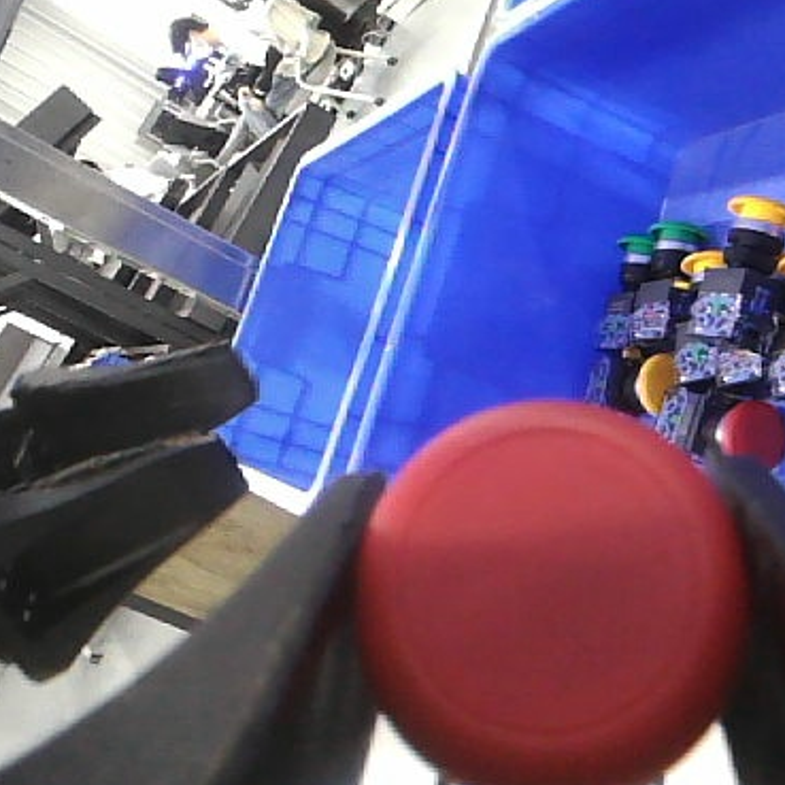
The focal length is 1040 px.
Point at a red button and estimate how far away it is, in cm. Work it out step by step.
Pixel: (554, 588)
Opposite edges: (358, 596), (747, 596)
Span in the image = 747 - 358 = 389 px
Actual span ≈ 3.5 cm
Depth = focal length * actual span / span in the image = 1040 * 3.5 / 389 = 9.4 cm
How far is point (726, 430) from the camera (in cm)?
53.6
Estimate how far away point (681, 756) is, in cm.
9.4
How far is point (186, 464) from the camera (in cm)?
29.2
